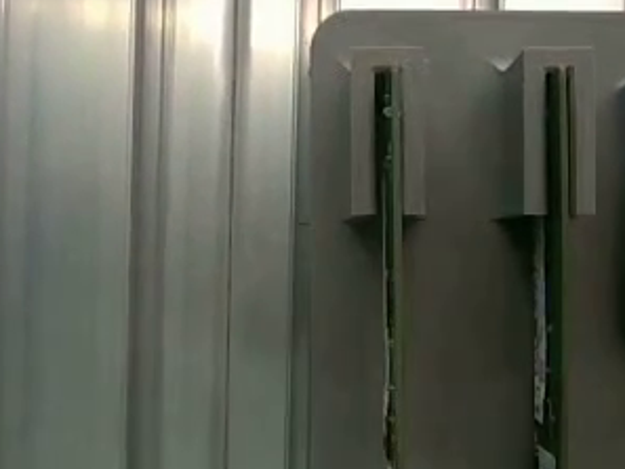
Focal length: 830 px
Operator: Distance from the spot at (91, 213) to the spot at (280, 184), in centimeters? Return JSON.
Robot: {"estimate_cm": 4.7}
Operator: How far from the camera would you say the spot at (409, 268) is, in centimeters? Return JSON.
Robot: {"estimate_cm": 19.3}
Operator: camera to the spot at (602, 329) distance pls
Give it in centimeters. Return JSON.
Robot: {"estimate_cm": 19.1}
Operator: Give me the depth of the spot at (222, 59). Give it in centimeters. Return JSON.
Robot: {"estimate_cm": 20.5}
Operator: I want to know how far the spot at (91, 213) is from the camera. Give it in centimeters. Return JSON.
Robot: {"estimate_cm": 20.5}
